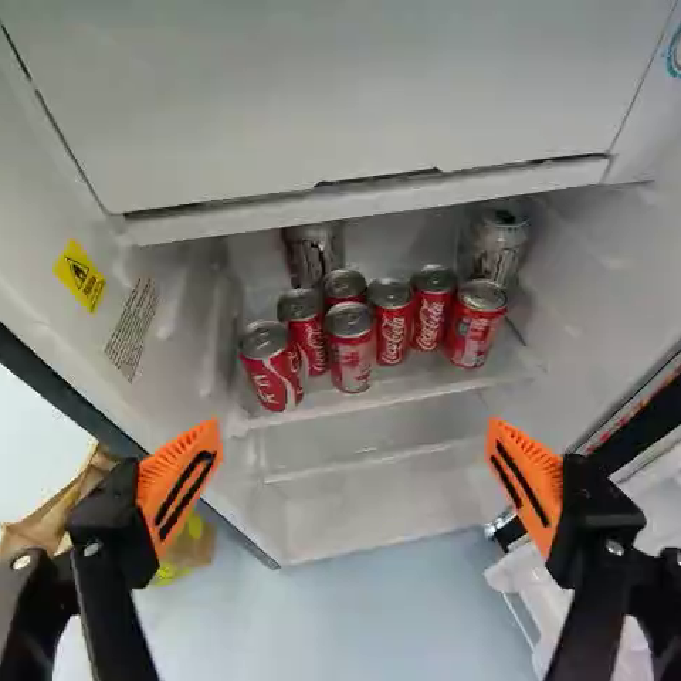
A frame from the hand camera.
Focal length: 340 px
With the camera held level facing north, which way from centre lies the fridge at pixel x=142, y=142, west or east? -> west
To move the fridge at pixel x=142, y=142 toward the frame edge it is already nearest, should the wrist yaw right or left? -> right
